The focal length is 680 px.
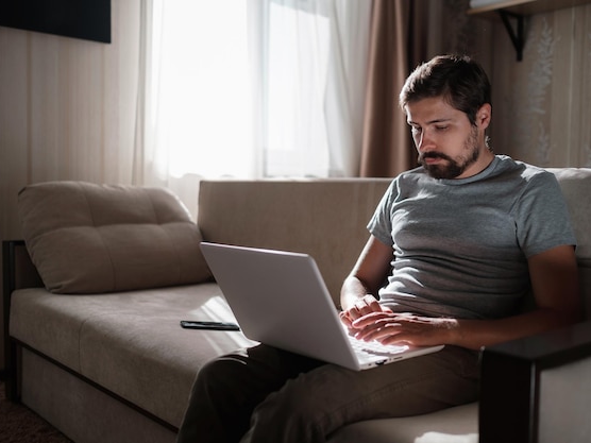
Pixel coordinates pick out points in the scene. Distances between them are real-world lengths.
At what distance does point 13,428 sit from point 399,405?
1447 millimetres

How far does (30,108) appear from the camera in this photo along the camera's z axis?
8.56 ft

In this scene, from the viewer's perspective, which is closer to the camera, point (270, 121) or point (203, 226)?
point (203, 226)

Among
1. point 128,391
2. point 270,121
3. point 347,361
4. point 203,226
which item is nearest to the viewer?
point 347,361

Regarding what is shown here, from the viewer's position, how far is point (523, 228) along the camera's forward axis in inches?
51.7

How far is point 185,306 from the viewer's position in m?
2.12

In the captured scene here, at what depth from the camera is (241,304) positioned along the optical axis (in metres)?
1.31

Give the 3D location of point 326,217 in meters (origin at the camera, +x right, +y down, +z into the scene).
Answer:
(0.10, -0.01, 2.23)

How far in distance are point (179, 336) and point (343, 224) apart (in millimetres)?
706

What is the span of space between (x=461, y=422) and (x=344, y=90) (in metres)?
2.49

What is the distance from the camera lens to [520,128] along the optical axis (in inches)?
146

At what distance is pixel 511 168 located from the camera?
4.67ft

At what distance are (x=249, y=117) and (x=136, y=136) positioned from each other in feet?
1.77

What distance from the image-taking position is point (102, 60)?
2765mm

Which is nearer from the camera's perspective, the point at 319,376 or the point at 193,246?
the point at 319,376

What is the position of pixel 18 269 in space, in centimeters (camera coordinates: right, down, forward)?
(-97, 17, 236)

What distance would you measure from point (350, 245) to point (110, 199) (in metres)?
0.94

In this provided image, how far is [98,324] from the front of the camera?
1880 mm

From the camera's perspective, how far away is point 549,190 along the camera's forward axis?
132cm

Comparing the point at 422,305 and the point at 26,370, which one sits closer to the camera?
the point at 422,305

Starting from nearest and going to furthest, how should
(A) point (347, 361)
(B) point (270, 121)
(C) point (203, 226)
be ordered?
1. (A) point (347, 361)
2. (C) point (203, 226)
3. (B) point (270, 121)

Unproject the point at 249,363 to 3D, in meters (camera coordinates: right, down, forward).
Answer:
(-0.09, 0.27, 1.29)

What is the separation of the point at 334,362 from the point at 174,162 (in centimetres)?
193
